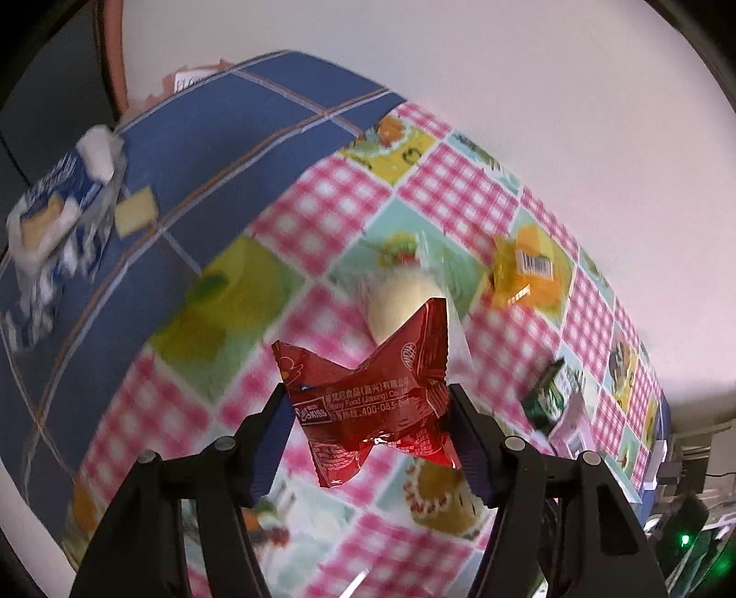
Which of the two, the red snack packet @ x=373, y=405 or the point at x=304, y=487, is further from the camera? The point at x=304, y=487.
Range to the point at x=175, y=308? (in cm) 17.0cm.
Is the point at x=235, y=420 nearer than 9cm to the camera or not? No.
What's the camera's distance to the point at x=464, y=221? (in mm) 275mm.
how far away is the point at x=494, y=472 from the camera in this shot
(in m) 0.062m.
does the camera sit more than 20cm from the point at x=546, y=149 Yes.
